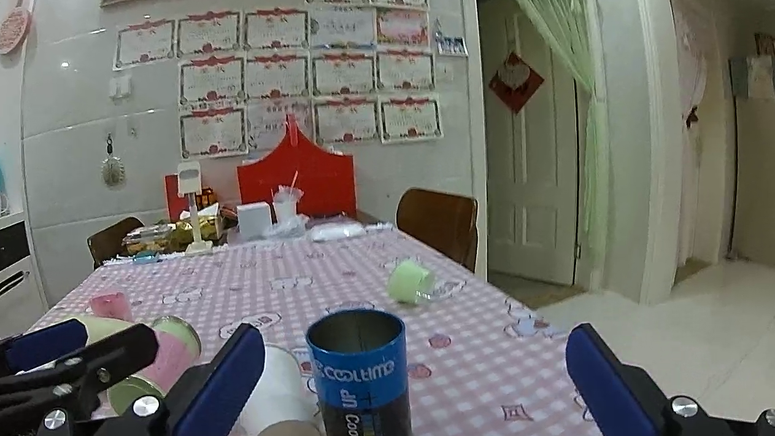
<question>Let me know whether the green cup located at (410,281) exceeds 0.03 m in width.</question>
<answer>yes</answer>
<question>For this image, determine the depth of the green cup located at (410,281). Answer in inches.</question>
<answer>20.5</answer>
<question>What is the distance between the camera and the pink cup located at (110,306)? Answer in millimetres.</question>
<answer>376</answer>
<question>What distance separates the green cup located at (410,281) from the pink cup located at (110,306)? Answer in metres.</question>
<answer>0.424</answer>
